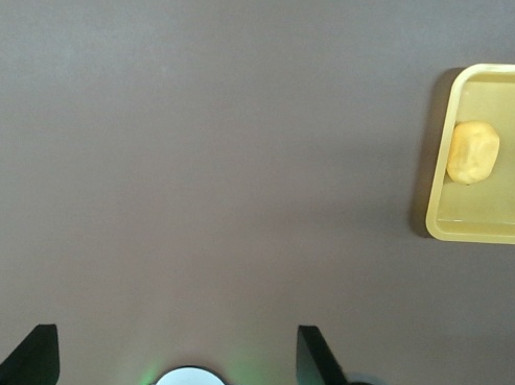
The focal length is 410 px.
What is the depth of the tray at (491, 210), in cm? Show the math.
Physical size ≈ 26.4 cm
Edge pixels: (480, 64), (480, 241)
Size in the image = 241 - 64 = 177 px
Distance = focal length · physical size / size in the image = 410 · 26.4 / 177 = 61.2 cm
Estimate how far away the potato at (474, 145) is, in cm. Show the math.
Physical size ≈ 9.0 cm
Edge pixels: (468, 184), (479, 121)
Size in the image = √((479 - 468)² + (184 - 121)²) = 64 px
Distance = focal length · physical size / size in the image = 410 · 9.0 / 64 = 57.7 cm
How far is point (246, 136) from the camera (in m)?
0.622
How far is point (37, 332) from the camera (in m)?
0.142
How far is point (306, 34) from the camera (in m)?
0.579
